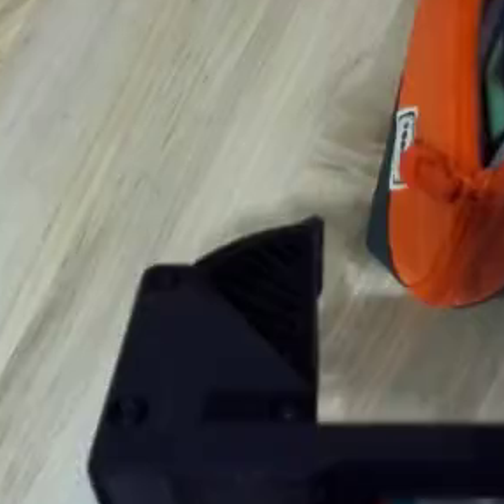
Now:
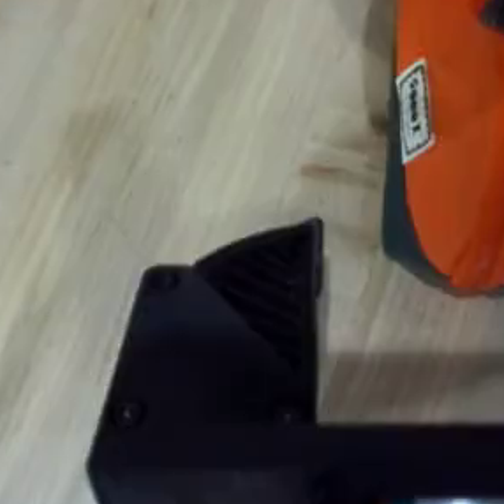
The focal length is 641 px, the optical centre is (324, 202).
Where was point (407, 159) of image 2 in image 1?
[393, 187]
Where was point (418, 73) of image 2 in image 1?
[410, 117]
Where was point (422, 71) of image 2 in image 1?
[413, 117]
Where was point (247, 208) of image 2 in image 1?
[259, 187]
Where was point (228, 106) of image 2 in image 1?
[254, 94]
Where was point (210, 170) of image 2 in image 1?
[233, 149]
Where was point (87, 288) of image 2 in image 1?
[126, 233]
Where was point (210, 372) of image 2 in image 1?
on the gripper
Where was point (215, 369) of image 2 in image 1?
on the gripper
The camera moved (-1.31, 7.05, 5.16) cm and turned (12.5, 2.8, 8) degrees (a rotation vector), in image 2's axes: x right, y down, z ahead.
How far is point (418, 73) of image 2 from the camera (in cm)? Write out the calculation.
In image 1: (410, 117)
Lens distortion: small
Corrected for the turn = (410, 117) rotated by (-12.5, -2.8, -8) degrees = (375, 248)
Parallax in y = 248 − 73 = 175 px
Pixels from centre = 248 − 202 = 46 px
Depth = (focal length × move down − pixels from centre × move ahead) / parallax = (641 × 7.05 − 46 × 5.16) / 175 = (4519.05 − 237.36) / 175 = 4281.69 / 175 = 24.5 cm
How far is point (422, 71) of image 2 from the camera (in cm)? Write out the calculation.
In image 1: (413, 117)
Lens distortion: small
Corrected for the turn = (413, 117) rotated by (-12.5, -2.8, -8) degrees = (378, 248)
Parallax in y = 248 − 71 = 177 px
Pixels from centre = 248 − 202 = 46 px
Depth = (focal length × move down − pixels from centre × move ahead) / parallax = (641 × 7.05 − 46 × 5.16) / 177 = (4519.05 − 237.36) / 177 = 4281.69 / 177 = 24.2 cm
